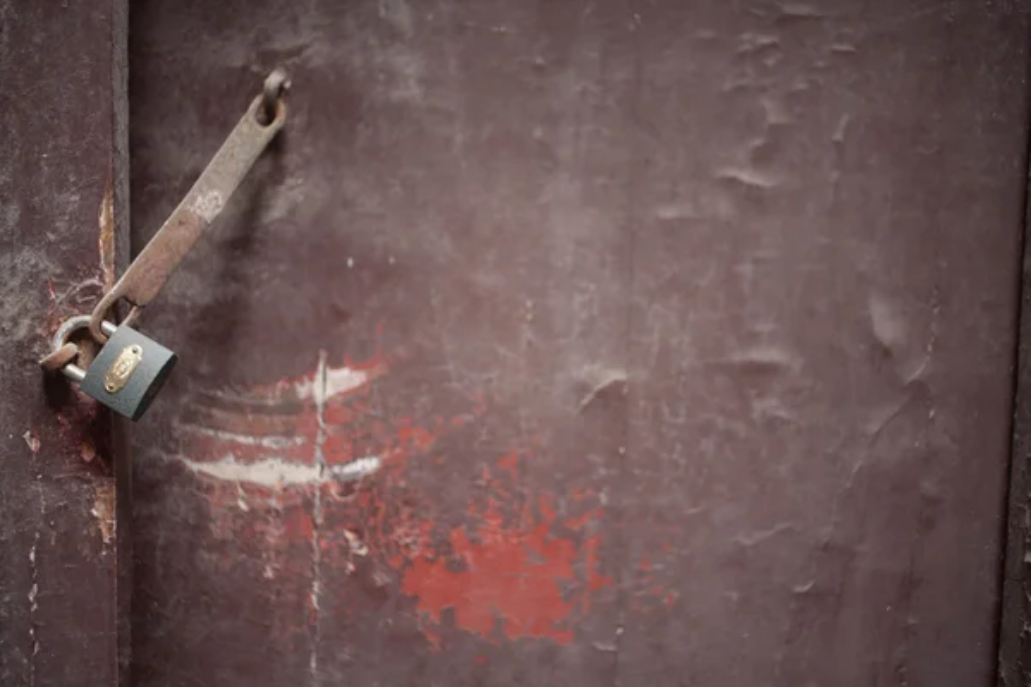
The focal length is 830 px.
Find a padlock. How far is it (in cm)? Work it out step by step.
Position in the image: (121, 368)
Edges: (55, 335), (160, 387)
Size in the image = √((160 − 55)² + (387 − 335)²) = 117 px
Real size ≈ 7.0 cm
Distance = focal length × real size ÷ size in the image = 830 × 7.0 ÷ 117 = 49.7 cm
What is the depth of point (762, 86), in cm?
59.4
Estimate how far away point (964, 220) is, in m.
0.61
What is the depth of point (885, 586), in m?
0.62
